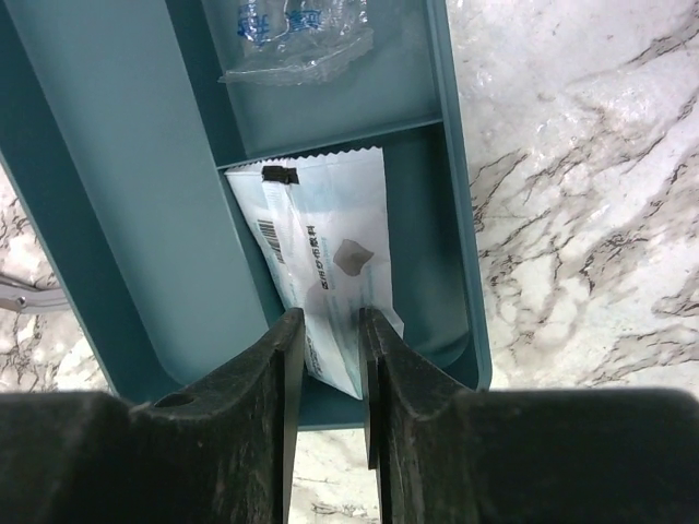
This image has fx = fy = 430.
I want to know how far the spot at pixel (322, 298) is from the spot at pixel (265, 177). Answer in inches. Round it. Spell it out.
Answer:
Two inches.
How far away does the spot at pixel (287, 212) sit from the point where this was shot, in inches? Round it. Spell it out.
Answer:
Five inches.
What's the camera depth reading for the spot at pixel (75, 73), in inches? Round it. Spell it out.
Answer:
Six inches.
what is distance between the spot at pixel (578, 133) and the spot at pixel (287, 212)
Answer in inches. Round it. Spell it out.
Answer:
Four inches.
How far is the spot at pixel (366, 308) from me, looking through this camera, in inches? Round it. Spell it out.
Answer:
Six inches.
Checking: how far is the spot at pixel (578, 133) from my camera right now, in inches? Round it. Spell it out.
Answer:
Six inches.
